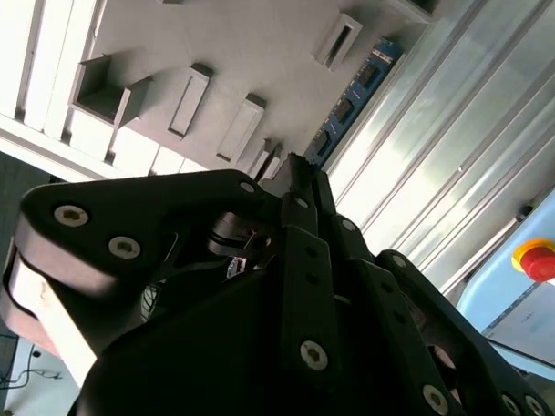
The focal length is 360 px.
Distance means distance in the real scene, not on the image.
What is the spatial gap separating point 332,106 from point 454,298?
9.87 inches

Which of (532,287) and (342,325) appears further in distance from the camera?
(532,287)

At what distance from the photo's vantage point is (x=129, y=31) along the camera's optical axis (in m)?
0.264

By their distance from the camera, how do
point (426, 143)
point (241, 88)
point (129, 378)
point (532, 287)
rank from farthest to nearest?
point (532, 287) → point (426, 143) → point (241, 88) → point (129, 378)

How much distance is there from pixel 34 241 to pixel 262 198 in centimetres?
6.8

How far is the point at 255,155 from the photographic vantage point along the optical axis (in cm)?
30.8

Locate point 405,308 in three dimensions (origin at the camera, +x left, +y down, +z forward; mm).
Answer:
(-33, 26, 92)

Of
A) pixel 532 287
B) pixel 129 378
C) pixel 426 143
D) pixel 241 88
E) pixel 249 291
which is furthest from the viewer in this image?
pixel 532 287

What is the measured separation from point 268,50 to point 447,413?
0.257m

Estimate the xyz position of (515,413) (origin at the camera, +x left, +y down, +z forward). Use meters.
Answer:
(-0.054, 0.047, 0.082)

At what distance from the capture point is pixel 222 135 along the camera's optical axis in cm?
30.1

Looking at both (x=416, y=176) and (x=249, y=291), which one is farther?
(x=416, y=176)

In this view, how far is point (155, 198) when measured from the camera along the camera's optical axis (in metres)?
0.093

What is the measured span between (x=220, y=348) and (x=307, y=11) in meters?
0.252

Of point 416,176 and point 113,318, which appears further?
point 416,176

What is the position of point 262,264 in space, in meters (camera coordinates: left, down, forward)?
(0.004, 0.016, 0.104)

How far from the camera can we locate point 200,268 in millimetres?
110

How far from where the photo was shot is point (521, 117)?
0.954 feet

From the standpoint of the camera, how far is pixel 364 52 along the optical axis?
26.6 cm

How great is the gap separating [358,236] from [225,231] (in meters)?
0.048

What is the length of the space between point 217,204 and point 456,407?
0.074 m

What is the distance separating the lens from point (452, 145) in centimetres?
30.4

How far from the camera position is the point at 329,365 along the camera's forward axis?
0.066 m
